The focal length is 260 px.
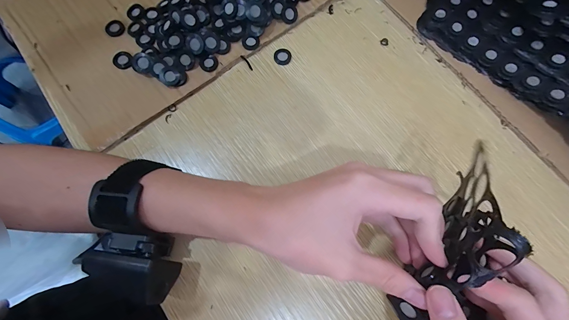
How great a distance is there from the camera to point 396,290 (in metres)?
0.160

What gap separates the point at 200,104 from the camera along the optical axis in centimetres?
25.8

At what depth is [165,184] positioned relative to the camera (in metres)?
0.181

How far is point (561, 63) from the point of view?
244 mm

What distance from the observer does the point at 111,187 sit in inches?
6.84

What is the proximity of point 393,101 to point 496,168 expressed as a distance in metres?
0.119

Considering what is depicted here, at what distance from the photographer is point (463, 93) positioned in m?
0.268

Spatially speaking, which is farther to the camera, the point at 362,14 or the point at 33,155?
the point at 362,14

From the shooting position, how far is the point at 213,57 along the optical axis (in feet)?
0.861

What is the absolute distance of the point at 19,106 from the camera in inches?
41.74

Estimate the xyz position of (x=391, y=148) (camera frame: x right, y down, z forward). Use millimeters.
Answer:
(107, -11, 253)

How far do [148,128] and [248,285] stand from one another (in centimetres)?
17.5

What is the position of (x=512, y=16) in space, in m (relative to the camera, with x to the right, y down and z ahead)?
(0.238, -0.149, 0.266)

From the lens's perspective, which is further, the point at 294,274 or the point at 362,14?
the point at 362,14

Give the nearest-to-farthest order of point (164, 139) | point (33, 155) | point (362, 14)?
point (33, 155) → point (164, 139) → point (362, 14)

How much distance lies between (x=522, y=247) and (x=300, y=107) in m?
0.193

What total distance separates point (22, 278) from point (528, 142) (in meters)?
1.119

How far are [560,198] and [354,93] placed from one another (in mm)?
221

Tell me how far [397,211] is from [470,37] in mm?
238

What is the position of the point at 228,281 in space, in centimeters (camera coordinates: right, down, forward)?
(-4.7, 10.3, 21.7)

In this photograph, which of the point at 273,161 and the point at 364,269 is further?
the point at 273,161

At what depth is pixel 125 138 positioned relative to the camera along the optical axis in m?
0.244

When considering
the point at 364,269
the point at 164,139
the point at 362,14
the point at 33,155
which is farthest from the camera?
the point at 362,14
